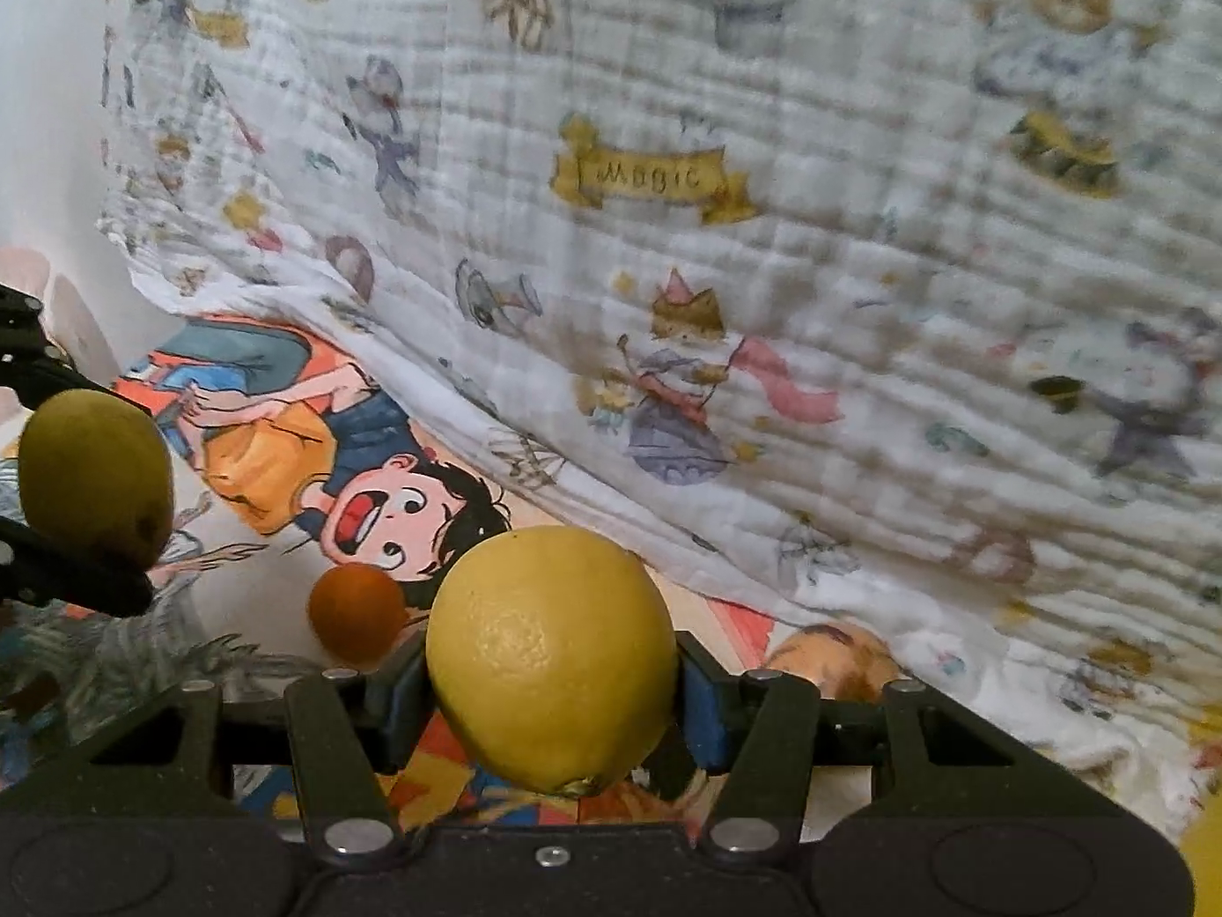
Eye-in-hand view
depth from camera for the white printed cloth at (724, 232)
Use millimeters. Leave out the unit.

197

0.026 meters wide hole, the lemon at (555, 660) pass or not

no

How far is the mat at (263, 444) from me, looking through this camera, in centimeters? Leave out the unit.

28.9

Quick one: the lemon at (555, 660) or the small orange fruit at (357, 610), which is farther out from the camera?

small orange fruit

